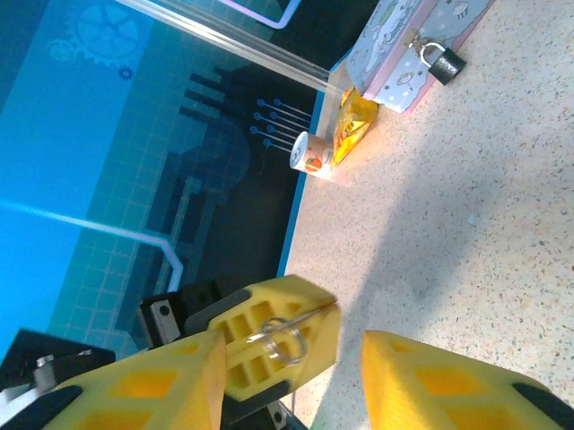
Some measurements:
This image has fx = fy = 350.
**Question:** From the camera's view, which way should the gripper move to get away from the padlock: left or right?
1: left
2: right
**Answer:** 1

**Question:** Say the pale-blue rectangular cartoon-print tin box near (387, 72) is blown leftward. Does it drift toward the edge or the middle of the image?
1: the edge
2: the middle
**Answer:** 2

